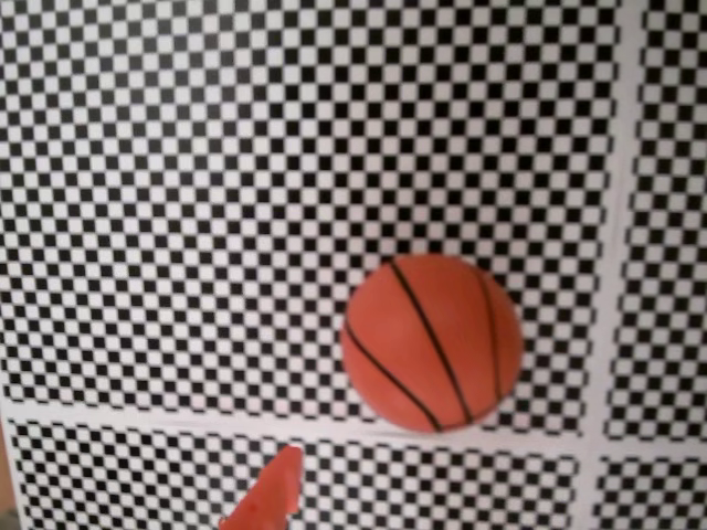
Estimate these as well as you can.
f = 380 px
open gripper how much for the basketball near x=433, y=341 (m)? Something like 0.056 meters.
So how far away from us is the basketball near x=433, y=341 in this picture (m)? The basketball near x=433, y=341 sits about 0.114 meters away.
